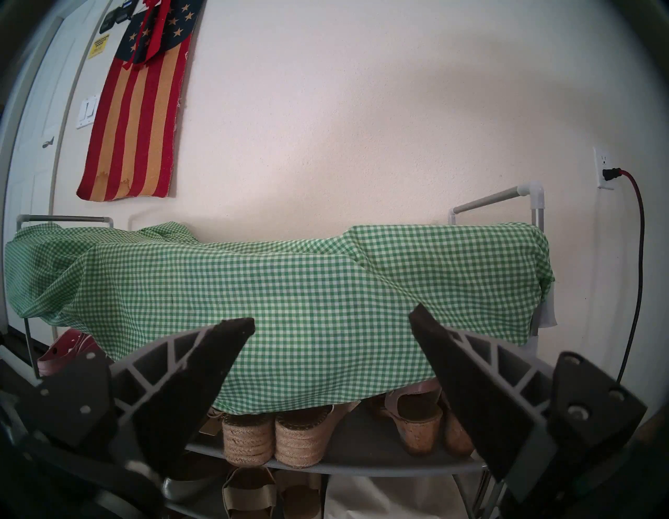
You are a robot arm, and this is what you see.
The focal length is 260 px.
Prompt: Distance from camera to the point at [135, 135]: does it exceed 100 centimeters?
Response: nope

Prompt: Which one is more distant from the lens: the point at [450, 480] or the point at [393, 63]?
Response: the point at [393, 63]

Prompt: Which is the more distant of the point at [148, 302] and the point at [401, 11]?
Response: the point at [401, 11]

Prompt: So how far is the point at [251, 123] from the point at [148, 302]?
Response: 50.9 centimeters

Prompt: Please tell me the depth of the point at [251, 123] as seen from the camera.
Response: 59.8 centimeters

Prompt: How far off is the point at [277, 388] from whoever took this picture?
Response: 23.6 centimeters

